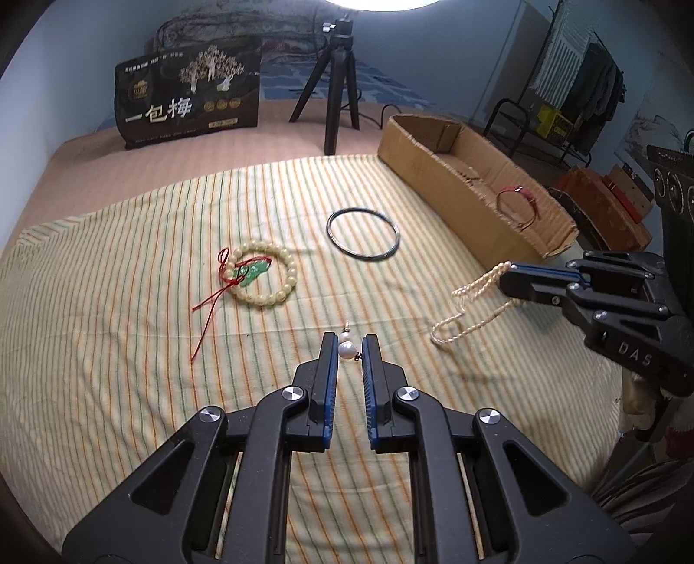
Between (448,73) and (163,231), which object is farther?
(448,73)

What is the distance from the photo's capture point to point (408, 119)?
32.3 centimetres

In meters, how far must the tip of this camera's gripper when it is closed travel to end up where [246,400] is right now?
0.08

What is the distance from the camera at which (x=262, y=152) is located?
31.5 cm

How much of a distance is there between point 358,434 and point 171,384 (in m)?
0.13

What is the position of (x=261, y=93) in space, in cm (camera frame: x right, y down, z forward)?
(-20.4, -42.8, 50.8)

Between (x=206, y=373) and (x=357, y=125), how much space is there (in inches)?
16.88

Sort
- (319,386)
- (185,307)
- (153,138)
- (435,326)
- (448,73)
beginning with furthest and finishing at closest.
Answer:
1. (448,73)
2. (153,138)
3. (435,326)
4. (185,307)
5. (319,386)

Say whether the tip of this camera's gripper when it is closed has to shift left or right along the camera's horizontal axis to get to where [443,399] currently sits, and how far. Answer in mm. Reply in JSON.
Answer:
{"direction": "right", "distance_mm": 69}

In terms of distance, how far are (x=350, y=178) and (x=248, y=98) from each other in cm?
21.2

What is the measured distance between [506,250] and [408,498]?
0.724 feet

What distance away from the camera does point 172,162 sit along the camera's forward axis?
0.28 meters

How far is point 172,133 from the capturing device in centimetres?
30.3

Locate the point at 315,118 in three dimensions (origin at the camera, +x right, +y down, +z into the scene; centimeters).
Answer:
(-5.7, -27.5, 41.6)

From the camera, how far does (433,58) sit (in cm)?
132.3

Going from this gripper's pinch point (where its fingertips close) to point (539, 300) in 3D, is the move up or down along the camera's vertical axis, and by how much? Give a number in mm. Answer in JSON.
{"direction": "up", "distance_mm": 19}

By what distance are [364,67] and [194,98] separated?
1.05 metres

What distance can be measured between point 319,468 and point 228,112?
0.44m

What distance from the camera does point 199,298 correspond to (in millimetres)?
179

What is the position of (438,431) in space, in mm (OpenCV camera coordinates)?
(25, 43, 61)

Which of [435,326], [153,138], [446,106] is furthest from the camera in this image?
[446,106]

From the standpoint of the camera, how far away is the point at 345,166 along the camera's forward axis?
0.32 meters

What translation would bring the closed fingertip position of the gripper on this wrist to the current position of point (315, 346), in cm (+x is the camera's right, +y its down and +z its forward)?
(-2.2, 1.5, 4.7)

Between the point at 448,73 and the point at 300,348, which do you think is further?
the point at 448,73

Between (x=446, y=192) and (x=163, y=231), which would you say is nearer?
(x=163, y=231)

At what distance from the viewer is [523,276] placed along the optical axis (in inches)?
5.31

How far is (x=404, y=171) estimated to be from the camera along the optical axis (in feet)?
1.01
